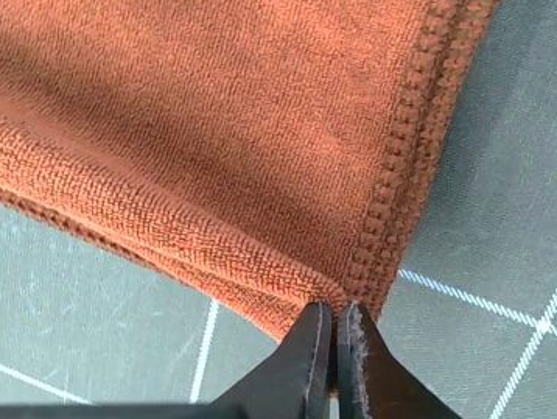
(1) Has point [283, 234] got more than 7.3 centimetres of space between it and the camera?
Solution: yep
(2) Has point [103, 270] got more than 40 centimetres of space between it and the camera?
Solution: nope
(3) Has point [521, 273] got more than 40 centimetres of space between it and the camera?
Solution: nope
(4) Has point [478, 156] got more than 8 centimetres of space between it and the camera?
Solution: yep
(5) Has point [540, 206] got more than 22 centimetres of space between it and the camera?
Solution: nope
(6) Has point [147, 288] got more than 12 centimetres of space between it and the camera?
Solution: yep
